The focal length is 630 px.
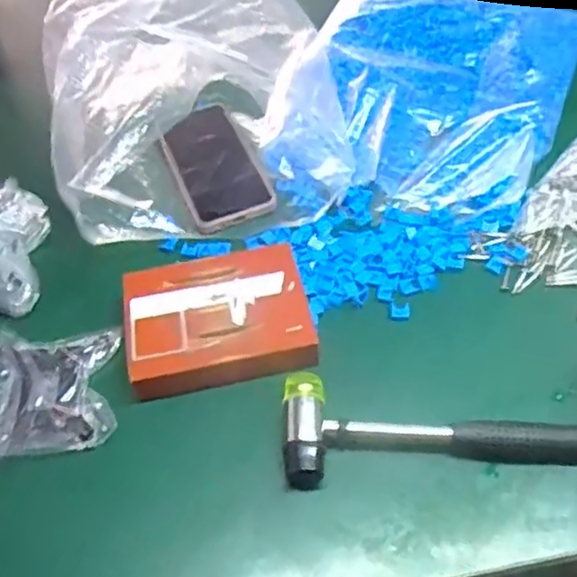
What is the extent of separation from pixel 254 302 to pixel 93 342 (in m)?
0.133

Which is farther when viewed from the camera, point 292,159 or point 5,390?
point 292,159

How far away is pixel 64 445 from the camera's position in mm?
442

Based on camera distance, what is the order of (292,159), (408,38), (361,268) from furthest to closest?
(408,38), (292,159), (361,268)

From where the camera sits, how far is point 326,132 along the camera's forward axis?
598 millimetres

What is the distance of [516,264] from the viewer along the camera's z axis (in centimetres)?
52.3

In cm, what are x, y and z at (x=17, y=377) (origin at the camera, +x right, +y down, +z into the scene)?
(-20.9, 6.8, 48.0)

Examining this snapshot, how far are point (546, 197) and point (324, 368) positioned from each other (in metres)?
0.260

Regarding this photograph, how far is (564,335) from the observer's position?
48.6cm

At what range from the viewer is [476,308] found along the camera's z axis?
50.5cm

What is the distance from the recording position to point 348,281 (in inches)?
20.51

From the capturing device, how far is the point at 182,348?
0.461m

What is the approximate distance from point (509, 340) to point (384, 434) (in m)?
0.135

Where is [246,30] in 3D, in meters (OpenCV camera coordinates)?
(-0.049, -0.302, 0.731)

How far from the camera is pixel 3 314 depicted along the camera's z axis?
514 mm

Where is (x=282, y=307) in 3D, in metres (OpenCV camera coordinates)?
(-0.005, 0.014, 0.478)

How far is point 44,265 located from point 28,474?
0.582ft

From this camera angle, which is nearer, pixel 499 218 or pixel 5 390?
pixel 5 390

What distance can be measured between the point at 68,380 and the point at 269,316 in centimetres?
16.0

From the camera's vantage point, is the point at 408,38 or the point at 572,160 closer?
the point at 572,160

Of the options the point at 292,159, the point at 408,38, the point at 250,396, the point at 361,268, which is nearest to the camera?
the point at 250,396

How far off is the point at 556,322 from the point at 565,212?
0.114 meters

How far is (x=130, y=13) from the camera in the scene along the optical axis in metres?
0.579
